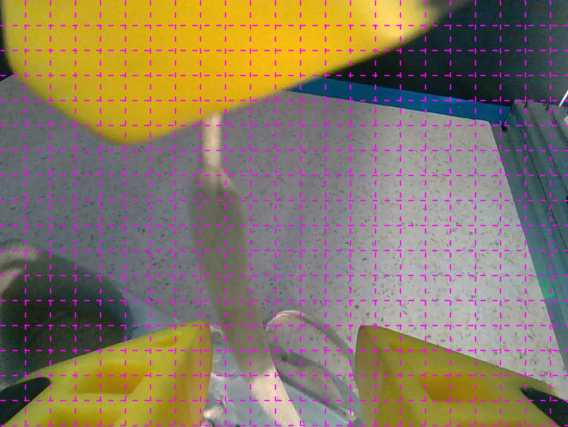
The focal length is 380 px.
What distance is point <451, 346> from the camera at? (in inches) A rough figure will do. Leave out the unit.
11
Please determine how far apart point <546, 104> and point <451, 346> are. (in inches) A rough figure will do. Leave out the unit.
18
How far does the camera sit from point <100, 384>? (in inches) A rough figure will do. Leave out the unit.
3
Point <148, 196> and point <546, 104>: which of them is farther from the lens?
point <546, 104>
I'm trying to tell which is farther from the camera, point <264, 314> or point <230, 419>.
point <264, 314>
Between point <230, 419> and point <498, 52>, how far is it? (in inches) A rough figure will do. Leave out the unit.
23
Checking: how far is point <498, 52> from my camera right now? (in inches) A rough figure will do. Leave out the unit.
21
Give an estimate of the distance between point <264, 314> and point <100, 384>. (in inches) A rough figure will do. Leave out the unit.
9
